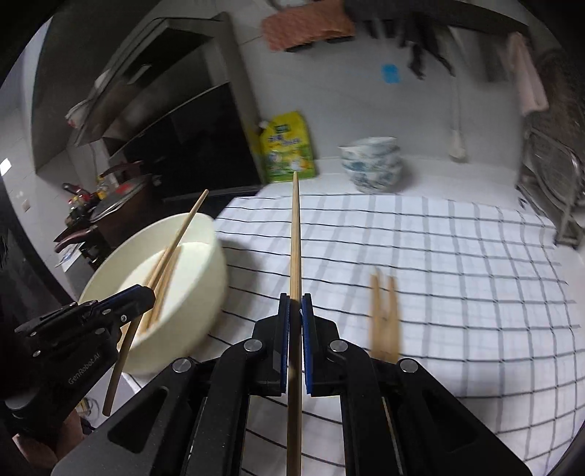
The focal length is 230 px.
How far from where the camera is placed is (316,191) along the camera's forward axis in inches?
19.07

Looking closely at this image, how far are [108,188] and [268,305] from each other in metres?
1.247

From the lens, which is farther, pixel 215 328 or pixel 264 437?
pixel 215 328

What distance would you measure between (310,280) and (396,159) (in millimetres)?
275

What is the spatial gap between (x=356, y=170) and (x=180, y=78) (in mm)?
523

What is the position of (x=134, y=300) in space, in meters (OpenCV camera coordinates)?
(-0.117, 0.037, 0.131)

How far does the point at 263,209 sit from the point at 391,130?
33.8 centimetres

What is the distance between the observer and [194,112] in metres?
0.474

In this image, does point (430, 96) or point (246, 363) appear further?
point (430, 96)

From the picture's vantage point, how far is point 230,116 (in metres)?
0.457

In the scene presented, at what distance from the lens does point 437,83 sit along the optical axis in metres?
0.296

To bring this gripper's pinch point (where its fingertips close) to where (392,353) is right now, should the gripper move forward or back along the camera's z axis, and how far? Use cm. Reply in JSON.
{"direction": "forward", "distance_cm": 5.4}

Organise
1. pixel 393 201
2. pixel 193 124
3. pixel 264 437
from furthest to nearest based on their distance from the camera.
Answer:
pixel 193 124, pixel 393 201, pixel 264 437

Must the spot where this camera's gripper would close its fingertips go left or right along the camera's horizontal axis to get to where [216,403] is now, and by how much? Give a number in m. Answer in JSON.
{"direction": "left", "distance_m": 0.023}

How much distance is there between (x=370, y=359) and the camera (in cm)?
6.9

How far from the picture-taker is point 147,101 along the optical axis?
488 millimetres

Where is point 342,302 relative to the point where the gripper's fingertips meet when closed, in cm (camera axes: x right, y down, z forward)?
(5.5, 2.4, 12.1)

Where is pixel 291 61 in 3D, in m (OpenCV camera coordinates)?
(-0.007, -0.438, 0.388)

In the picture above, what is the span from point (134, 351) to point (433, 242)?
1.287 feet

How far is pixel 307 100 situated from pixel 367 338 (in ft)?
1.655

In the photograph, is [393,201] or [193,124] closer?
[393,201]

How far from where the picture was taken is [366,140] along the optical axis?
16.68 inches

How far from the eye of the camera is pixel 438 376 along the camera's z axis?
0.152 m

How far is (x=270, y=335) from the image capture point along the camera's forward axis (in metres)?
0.088

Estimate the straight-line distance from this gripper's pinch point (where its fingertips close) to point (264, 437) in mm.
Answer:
135

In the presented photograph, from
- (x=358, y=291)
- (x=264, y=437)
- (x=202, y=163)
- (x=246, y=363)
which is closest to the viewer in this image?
(x=246, y=363)

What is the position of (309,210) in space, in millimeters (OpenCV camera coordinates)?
(28, -71, 408)
